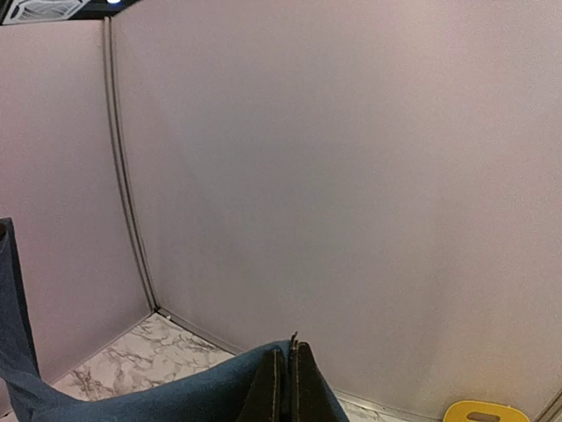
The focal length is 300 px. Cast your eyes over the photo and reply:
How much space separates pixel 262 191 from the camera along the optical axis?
57.8 cm

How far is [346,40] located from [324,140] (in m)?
0.166

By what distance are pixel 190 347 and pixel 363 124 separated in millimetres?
752

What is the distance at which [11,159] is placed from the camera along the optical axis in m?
0.521

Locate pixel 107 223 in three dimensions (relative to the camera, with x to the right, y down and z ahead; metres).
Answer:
(-0.497, 0.044, 0.812)

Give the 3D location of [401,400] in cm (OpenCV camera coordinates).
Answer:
(29.1, 43.5, 55.1)

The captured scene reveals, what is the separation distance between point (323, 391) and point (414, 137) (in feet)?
1.354

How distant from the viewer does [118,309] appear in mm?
870

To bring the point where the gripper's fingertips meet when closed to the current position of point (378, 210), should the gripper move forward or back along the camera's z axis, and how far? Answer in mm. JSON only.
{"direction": "forward", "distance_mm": 373}

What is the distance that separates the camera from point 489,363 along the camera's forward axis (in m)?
0.422

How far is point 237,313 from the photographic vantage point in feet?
2.429

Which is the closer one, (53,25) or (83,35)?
(53,25)

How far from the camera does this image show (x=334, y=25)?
1.317 feet

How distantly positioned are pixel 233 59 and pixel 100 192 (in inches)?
21.52

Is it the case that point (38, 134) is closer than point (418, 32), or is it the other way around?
point (418, 32)

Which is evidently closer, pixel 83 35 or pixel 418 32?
pixel 418 32

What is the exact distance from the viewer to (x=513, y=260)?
363mm

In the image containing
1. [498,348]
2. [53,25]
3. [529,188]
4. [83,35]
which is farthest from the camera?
[83,35]

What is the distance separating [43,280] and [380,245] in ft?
2.672

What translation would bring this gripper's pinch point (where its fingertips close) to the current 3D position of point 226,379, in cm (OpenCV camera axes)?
(-1.8, 0.9, 0.3)

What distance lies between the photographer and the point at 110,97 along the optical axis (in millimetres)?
732

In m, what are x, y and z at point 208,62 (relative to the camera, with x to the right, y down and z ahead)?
(-0.130, -0.291, 0.547)

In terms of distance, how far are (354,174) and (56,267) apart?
773 mm

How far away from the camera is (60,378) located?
2.054 ft

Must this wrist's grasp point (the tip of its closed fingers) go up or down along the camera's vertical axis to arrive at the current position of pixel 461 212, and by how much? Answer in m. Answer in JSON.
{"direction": "up", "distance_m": 0.047}

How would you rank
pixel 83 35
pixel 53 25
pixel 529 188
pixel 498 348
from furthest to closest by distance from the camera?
pixel 83 35 → pixel 53 25 → pixel 498 348 → pixel 529 188

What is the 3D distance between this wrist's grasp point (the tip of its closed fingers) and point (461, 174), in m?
0.405
